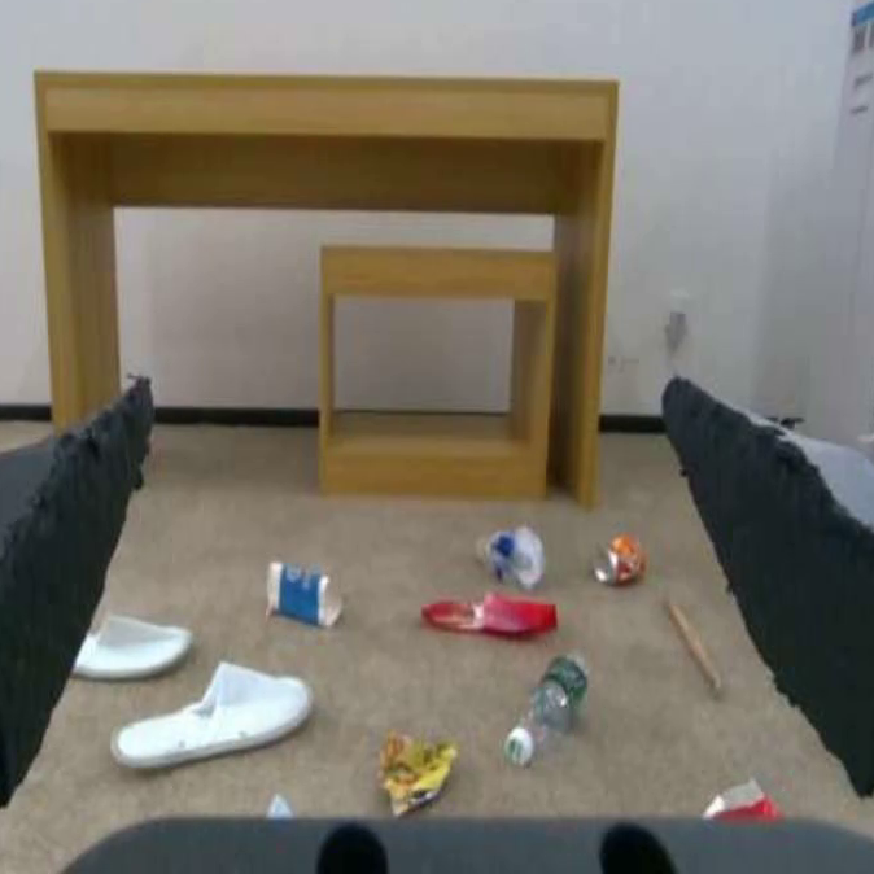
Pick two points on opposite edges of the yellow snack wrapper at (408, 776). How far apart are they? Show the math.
Actual size ≈ 7.8 cm
Opposite edges: (380, 772), (444, 783)
Size in pixels = √((444 − 380)² + (783 − 772)²) = 65 px
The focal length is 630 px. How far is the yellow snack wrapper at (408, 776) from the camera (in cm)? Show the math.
Distance = focal length × actual size ÷ size in pixels = 630 × 7.8 ÷ 65 = 75.6 cm
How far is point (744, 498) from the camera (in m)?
0.099
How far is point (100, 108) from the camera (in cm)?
146.1
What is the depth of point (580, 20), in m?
2.012
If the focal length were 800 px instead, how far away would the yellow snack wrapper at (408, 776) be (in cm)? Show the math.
Distance = focal length × actual size ÷ size in pixels = 800 × 7.8 ÷ 65 = 96.0 cm
